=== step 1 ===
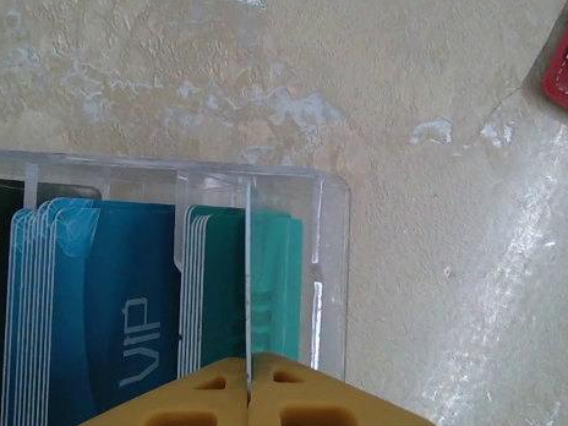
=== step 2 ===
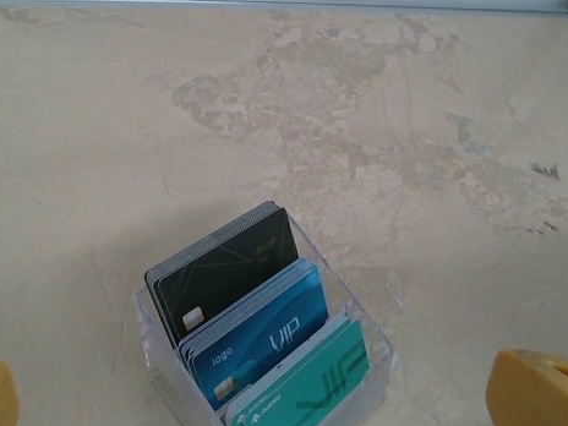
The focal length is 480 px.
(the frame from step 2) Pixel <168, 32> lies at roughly 466 millimeters from the camera.
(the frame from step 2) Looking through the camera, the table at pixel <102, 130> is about 366 millimeters away.
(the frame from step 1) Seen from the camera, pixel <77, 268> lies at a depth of 100 millimeters.
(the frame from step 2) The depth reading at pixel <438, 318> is 343 millimeters.
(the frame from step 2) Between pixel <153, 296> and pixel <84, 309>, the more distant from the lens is pixel <84, 309>.
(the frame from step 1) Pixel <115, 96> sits 158 millimeters from the camera.
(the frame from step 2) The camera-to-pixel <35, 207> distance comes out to 309 millimeters.
